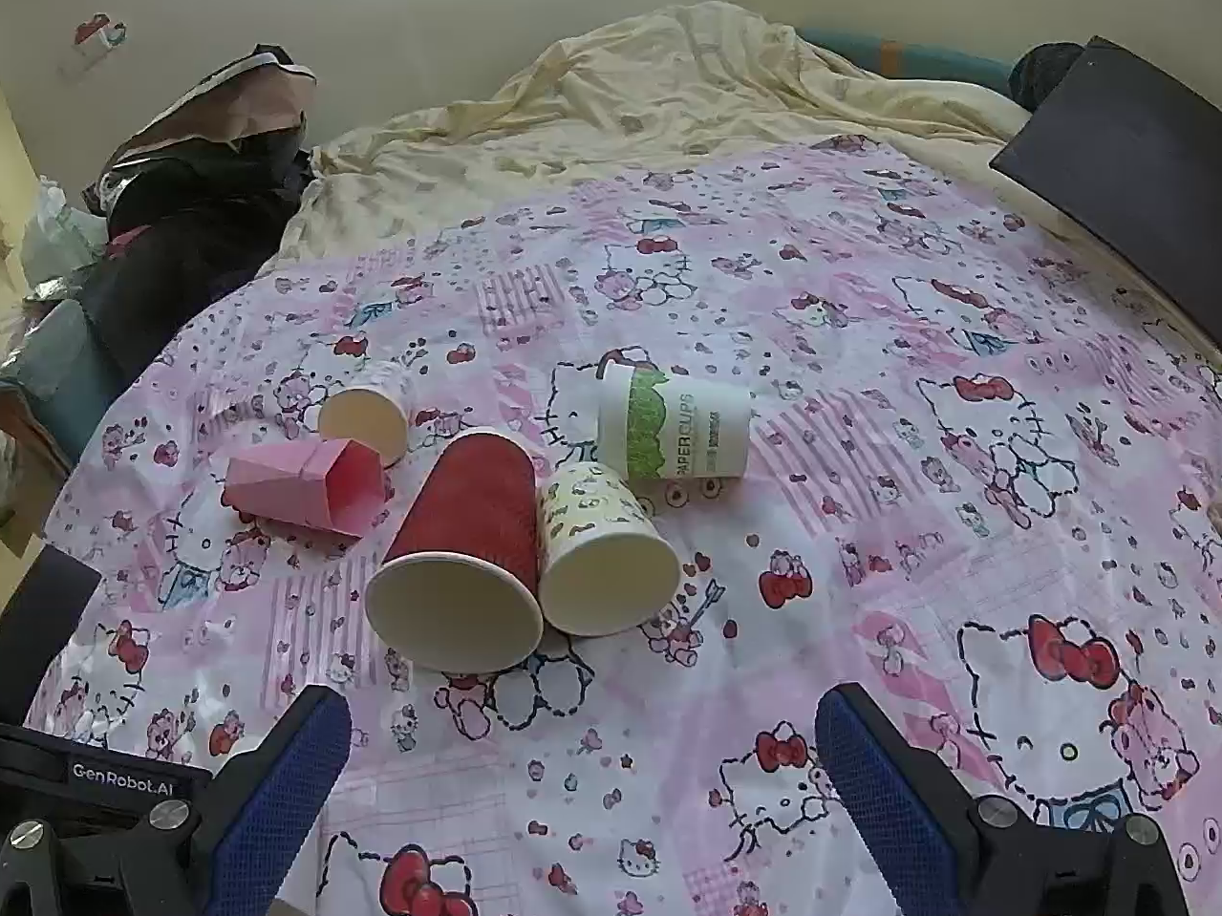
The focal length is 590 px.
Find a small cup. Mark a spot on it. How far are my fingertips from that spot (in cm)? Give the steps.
Where the fingertips would meet: at (587, 687), depth ≈ 12.9 cm
Small cup: at (608, 573), depth ≈ 27.3 cm
Ahead = object depth - fingertip depth = 27.3 - 12.9 = 14.4 cm
Right of the fingertips ≈ 1.1 cm
Down from the fingertips ≈ -1.4 cm
Total distance = sqrt(ahead^2 + right^2 + down^2) = sqrt(14.4^2 + 1.1^2 + (-1.4)^2) = 14.5 cm
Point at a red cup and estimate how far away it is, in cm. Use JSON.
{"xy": [449, 595], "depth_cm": 25.9}
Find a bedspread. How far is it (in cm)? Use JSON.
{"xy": [603, 887], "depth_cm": 20.8}
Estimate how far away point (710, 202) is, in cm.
62.8
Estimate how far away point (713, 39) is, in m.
1.00
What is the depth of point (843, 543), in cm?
28.7
